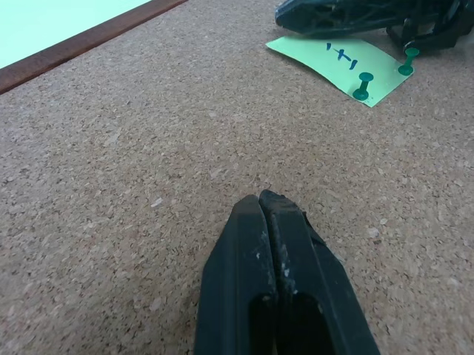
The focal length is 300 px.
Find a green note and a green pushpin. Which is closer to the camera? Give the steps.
Green note: pixel (339, 59), depth ≈ 17.3 cm
Green pushpin: pixel (361, 94), depth ≈ 14.9 cm
Comparison: 14.9 < 17.3
Closer: green pushpin
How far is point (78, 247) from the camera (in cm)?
9.6
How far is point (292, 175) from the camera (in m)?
0.117
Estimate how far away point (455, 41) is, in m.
0.167
